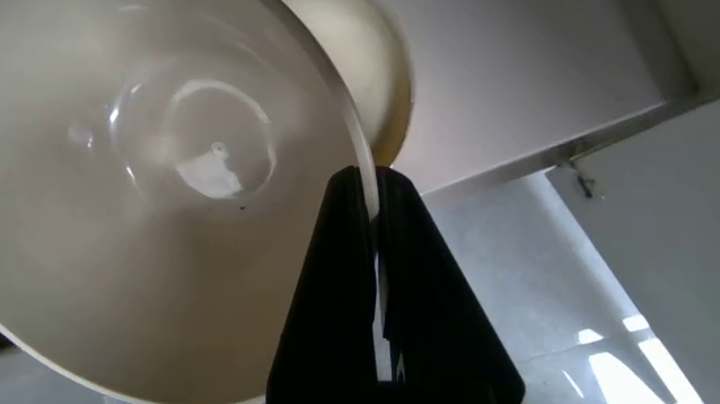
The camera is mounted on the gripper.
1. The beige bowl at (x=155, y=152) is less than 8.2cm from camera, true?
nope
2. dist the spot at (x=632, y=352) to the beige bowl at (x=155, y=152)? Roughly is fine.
65cm
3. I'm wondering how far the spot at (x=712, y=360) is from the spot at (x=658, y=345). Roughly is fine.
25cm
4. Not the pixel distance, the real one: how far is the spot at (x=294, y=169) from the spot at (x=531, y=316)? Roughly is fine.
54cm
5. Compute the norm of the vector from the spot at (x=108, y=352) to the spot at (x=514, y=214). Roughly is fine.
55cm
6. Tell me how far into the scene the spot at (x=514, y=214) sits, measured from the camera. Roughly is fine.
62cm
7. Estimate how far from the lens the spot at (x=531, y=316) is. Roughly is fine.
61cm
